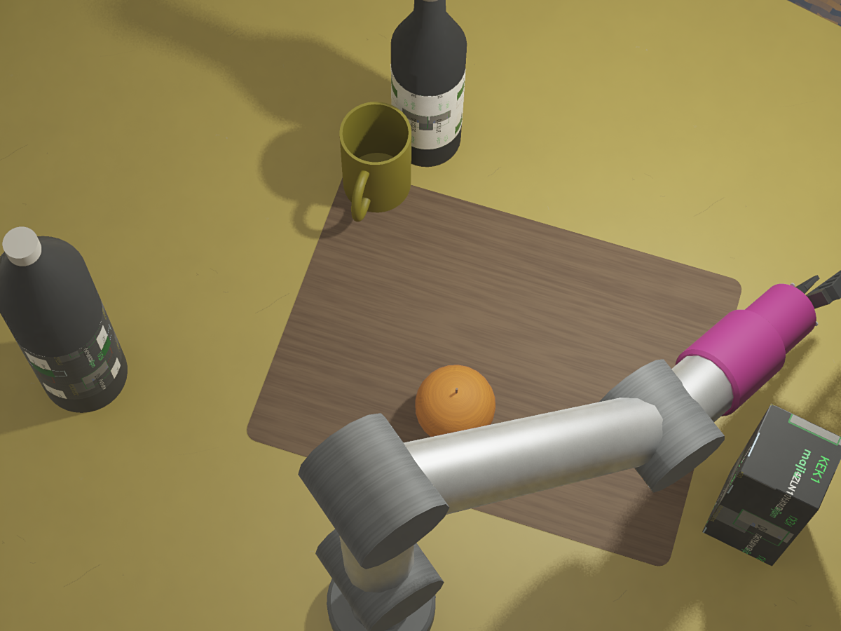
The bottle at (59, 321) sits 1.47 m from the camera.
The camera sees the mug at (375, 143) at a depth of 1.77 m.
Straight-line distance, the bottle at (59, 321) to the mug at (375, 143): 0.45 m.
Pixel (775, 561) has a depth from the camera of 1.61 m.
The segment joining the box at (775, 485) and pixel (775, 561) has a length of 0.19 m.
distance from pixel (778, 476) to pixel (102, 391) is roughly 0.67 m
